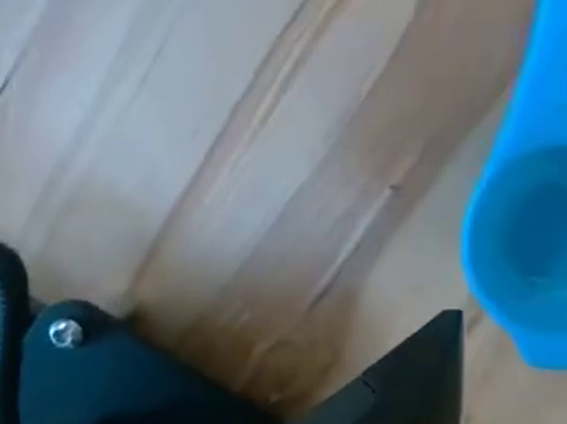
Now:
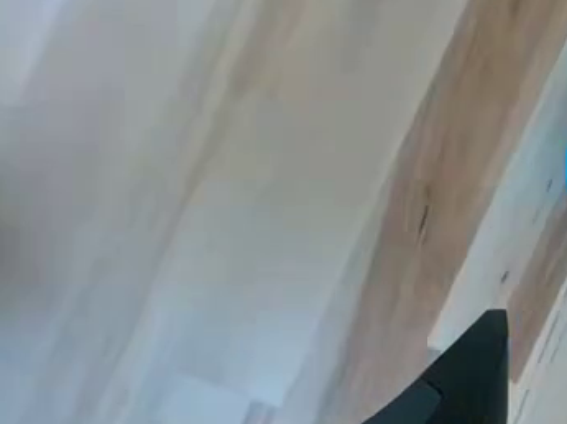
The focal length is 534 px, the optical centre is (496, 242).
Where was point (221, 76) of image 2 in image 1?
out of view
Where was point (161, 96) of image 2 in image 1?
out of view
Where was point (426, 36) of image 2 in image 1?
out of view
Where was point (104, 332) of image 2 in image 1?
out of view
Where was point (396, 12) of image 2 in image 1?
out of view
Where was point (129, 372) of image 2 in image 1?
out of view
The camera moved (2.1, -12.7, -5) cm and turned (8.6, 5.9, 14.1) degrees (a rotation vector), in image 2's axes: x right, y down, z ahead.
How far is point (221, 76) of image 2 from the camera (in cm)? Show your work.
Match in image 1: out of view, so can't triangulate
Depth ≈ 20.8 cm
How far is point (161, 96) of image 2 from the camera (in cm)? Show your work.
Match in image 1: out of view, so can't triangulate
Depth ≈ 20.5 cm
